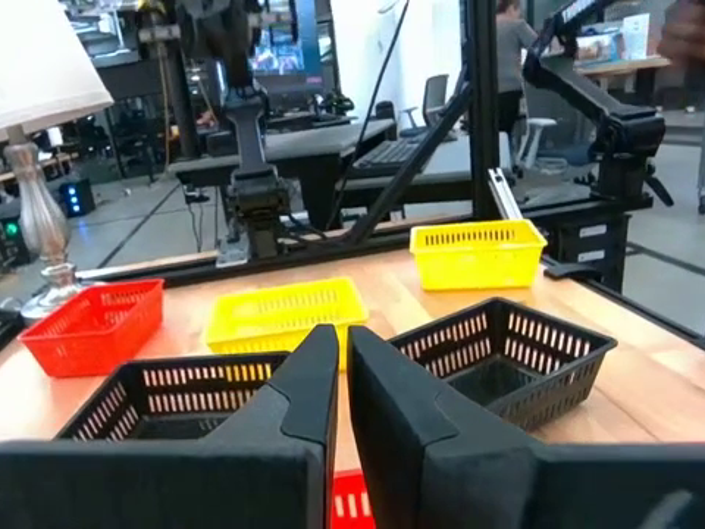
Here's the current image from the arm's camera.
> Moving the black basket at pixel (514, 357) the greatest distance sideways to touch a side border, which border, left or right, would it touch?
left
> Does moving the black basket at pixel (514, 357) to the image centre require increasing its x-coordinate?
no
